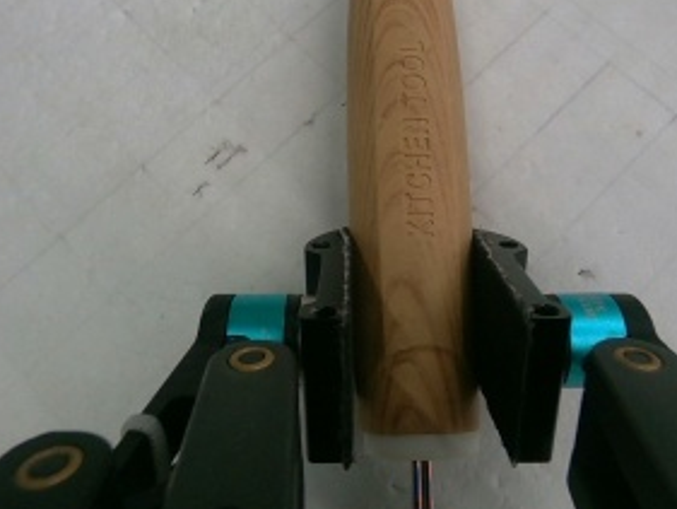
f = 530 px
Please tell me the depth of the surface at (625, 285) as seen from the camera. No need to be exact. Write numbers in words.
one hundred seven millimetres

Please tell me the depth of the handle near (408, 208) as seen from the camera. No need to be exact. Write numbers in words.
eighty-two millimetres

At what distance from the camera does the thin metal shaft near (422, 498) appear? No need to be exact. Write numbers in words.
ninety-four millimetres

Can you estimate how far the surface at (179, 126) is from the surface at (336, 25)? No need to be exact. Write numbers in words.
forty-five millimetres

How far off is the surface at (232, 290) from whoever took this picture? No need to be exact. Write numbers in words.
one hundred thirteen millimetres

what depth is the surface at (116, 355) at
No need to be exact. Write numbers in words.
one hundred twelve millimetres

Find the depth of the surface at (393, 423). No need to be exact. Write numbers in words.
seventy-seven millimetres

